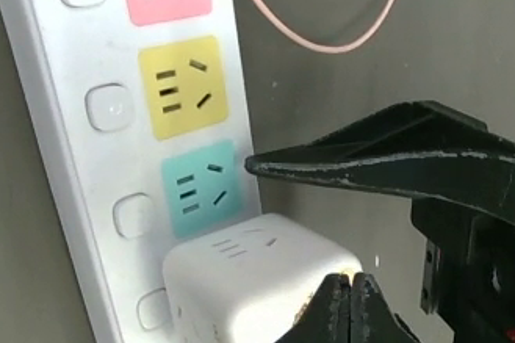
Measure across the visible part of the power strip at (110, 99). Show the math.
Physical size ~ 7.9 cm
Edges: (33, 122), (239, 63)
Size in the image = sqrt((239 - 33)**2 + (122 - 63)**2) = 214 px
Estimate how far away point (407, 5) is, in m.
0.353
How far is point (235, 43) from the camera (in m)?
0.243
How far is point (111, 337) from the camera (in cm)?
23.7
